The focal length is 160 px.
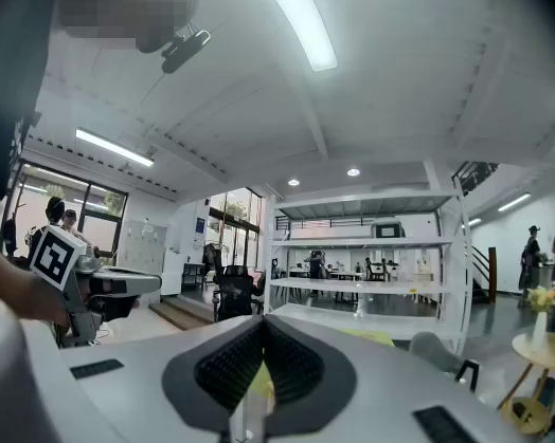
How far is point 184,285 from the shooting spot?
12.585 feet

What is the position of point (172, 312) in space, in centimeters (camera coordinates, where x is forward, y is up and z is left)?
(242.6, -173.8, 202.9)

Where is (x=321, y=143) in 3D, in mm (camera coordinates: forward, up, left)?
(1974, 1012, -571)

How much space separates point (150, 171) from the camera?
286.9 cm

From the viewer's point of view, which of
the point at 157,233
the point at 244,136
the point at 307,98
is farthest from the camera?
the point at 157,233

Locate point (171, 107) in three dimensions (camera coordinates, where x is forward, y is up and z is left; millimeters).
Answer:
(1507, 1420, 1239)

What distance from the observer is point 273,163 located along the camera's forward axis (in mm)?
2743

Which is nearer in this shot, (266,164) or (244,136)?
(244,136)

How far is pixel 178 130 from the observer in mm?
1901

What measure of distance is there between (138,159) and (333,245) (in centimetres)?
292.8

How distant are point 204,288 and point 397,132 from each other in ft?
18.216

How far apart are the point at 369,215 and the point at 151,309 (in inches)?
167.92

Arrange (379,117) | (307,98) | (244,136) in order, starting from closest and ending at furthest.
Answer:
(307,98)
(379,117)
(244,136)

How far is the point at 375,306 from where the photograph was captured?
10.196 ft

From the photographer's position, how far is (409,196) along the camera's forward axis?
1.284 meters

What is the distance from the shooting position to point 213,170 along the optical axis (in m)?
2.825

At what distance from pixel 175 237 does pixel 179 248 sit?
0.339 m

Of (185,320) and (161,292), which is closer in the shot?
(185,320)

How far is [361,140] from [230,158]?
206.4 centimetres

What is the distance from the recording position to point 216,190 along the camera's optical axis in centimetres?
336.9

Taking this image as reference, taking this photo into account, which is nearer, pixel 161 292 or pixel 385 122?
pixel 385 122

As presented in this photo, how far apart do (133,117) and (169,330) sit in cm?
317.9

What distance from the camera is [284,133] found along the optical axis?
2.083 metres
